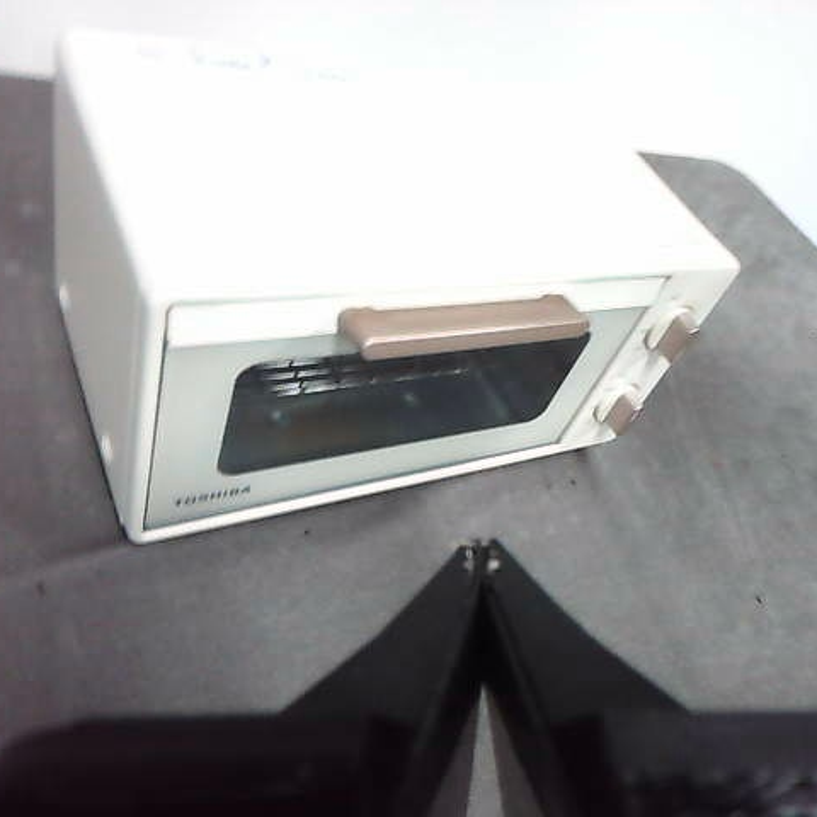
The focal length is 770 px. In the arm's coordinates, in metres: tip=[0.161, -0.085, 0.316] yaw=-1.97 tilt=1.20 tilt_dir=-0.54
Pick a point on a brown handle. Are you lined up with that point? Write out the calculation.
Brown handle: at (387, 332)
Spot straight below the gripper: below the picture
Offset right in the picture ≈ -0.006 m
Offset up in the picture ≈ 0.204 m
Picture right, in the arm's axes = (cos(yaw), sin(yaw)) = (cos(-1.97), sin(-1.97)) = (-0.389, -0.921)
Picture up, in the arm's axes = (-sin(yaw), cos(yaw)) = (0.921, -0.389)
Move = offset right × picture right + offset up × picture up = -0.006 × (-0.389, -0.921) + 0.204 × (0.921, -0.389) = (0.190, -0.074) m
Target = tip + move = (0.161, -0.085) + (0.190, -0.074) = (0.351, -0.159) m
Distance to move = √(0.190² + (-0.074)²) = 0.204 m
Lined up (within 0.02 m)? 0.204 ≥ 0.02, so no
